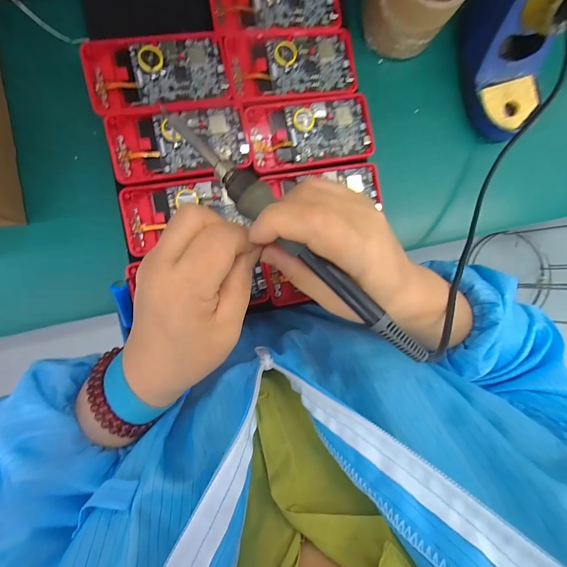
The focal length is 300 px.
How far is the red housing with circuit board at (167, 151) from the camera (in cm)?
27.9
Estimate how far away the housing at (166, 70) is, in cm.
27.3
